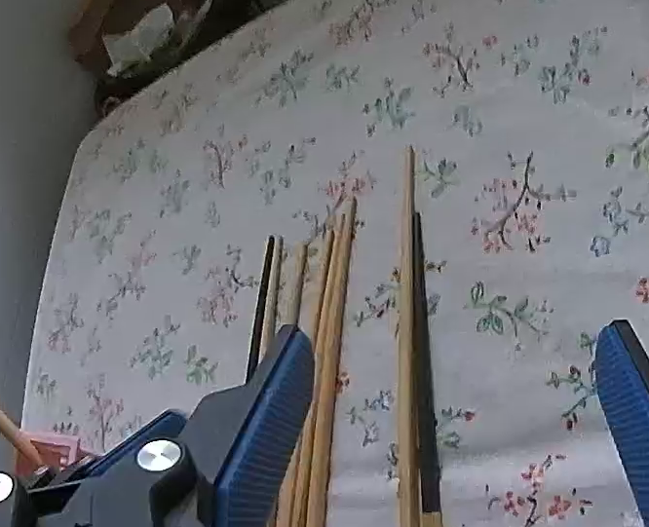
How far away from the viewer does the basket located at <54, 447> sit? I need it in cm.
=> Maybe 29.1 centimeters.
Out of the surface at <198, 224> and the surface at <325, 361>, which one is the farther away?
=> The surface at <198, 224> is the farther one.
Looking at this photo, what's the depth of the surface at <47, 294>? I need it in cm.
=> It's about 55.7 centimeters away.
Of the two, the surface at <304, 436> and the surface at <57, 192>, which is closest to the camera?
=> The surface at <304, 436> is nearer the lens.
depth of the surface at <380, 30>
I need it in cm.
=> Roughly 40.9 centimeters.
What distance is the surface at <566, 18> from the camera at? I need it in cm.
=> About 31.4 centimeters.
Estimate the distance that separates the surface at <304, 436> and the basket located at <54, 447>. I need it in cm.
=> About 13.8 centimeters.
